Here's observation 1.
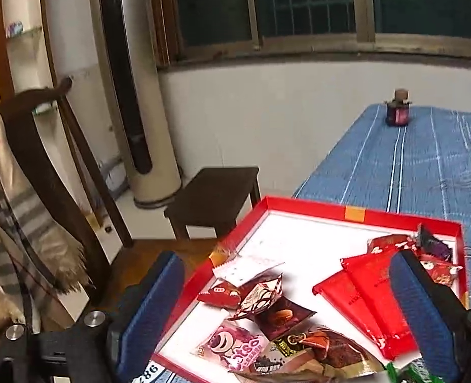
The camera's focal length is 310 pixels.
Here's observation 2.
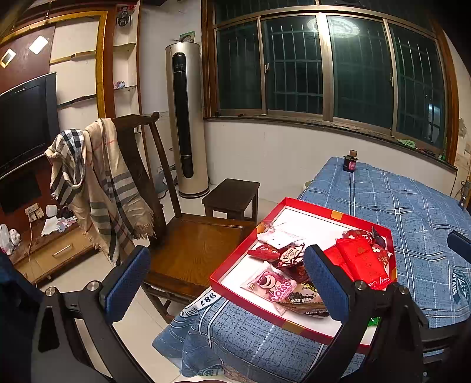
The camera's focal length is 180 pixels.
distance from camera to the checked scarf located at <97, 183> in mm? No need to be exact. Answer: Approximately 393 mm
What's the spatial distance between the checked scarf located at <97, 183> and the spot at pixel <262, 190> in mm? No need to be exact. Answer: Approximately 1684 mm
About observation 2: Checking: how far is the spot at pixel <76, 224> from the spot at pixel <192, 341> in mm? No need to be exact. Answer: Approximately 1449 mm
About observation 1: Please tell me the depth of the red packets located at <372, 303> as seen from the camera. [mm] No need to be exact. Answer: Approximately 233 mm
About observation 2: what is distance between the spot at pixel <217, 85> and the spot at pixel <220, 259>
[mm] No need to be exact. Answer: Approximately 1899 mm
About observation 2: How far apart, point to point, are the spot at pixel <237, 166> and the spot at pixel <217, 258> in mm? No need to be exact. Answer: Approximately 1473 mm
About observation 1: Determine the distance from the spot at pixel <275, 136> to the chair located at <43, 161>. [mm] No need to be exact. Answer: Approximately 1388 mm
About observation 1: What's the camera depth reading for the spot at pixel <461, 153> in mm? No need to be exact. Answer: Approximately 451 mm
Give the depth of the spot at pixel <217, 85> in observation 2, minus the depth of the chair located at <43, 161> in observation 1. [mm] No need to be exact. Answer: 1215 mm
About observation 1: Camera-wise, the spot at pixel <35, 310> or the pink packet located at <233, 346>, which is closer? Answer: The pink packet located at <233, 346>
